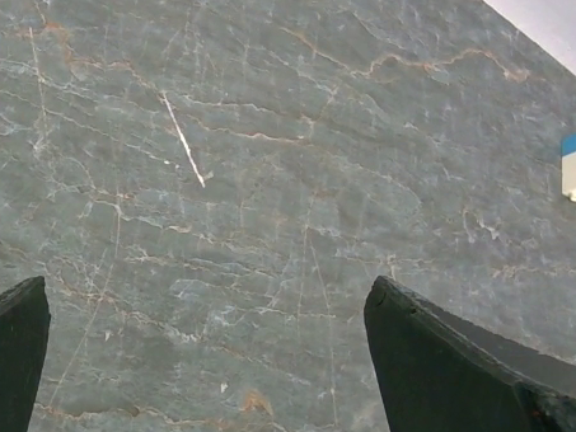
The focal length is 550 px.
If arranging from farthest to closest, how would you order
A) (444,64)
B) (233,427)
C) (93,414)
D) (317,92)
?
(444,64), (317,92), (233,427), (93,414)

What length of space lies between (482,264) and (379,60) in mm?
179

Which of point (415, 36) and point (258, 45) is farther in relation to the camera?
point (415, 36)

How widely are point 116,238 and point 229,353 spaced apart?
0.308ft

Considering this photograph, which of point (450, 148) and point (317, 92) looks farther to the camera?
point (450, 148)

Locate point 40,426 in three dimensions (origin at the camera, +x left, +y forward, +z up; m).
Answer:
(0.123, 0.257, -0.105)

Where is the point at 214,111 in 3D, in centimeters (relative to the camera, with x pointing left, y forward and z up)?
(5.0, 36.4, 7.0)

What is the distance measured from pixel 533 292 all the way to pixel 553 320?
0.027 metres

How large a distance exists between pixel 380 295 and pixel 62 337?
0.198m

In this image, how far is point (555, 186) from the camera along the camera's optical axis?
20.18 inches

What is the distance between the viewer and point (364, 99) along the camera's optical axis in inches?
17.08

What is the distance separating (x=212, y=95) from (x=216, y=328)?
0.508 feet

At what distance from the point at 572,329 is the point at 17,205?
42.4 centimetres

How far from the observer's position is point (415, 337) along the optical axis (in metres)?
0.117

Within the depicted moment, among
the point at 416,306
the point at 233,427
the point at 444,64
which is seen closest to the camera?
the point at 416,306

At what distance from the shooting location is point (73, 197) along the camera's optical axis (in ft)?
0.984

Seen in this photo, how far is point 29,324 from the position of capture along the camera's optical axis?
124mm

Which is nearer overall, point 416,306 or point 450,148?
point 416,306

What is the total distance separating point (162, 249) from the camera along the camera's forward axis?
317 millimetres

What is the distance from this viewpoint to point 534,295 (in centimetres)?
45.7

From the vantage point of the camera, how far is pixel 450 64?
497mm

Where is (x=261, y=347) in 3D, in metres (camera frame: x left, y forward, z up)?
(0.017, 0.329, -0.079)

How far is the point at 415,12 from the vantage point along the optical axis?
1.626 feet
